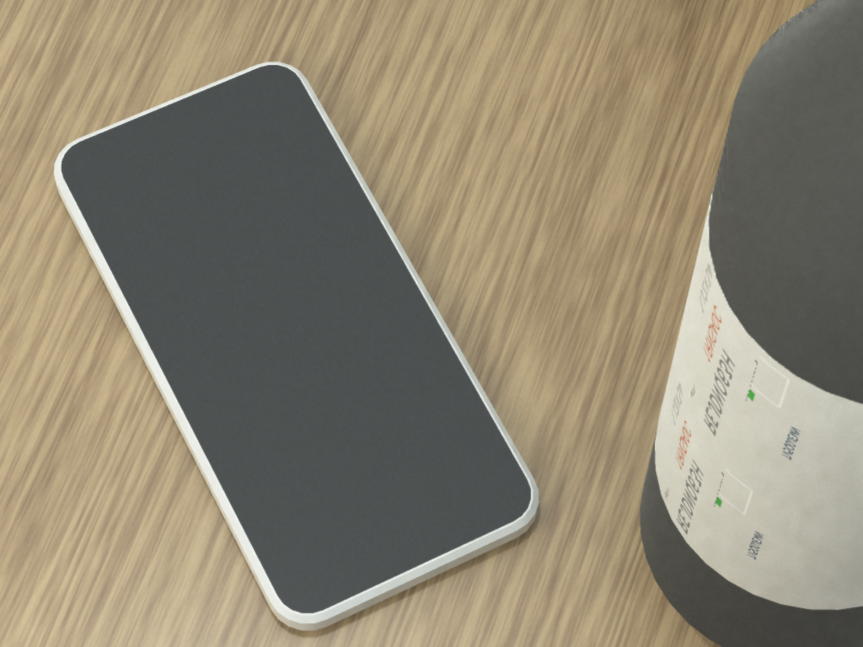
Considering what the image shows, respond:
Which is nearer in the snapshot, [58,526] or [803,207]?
[803,207]

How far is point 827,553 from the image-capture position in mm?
588

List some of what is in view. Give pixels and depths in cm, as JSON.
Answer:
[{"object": "phone", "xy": [295, 345], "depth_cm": 68.2}]

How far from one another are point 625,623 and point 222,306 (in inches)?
5.17

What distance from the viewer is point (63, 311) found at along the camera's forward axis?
0.694 m

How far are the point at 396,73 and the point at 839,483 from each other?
0.222 m

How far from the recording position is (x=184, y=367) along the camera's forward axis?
2.225 feet

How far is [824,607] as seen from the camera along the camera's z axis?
0.618m

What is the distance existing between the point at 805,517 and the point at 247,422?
0.161 meters

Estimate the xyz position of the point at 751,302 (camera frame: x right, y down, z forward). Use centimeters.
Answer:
(6.2, -0.4, 51.8)

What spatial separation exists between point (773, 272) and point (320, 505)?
19.3 cm

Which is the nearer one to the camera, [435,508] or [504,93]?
[435,508]

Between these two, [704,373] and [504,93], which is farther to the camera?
[504,93]

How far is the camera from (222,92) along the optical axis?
0.715 meters

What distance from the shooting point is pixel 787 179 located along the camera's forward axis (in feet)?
1.600

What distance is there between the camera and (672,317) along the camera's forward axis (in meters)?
0.697

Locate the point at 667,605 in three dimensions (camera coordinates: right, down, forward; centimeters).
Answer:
(5.8, 7.0, 66.1)

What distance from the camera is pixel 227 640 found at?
654 mm
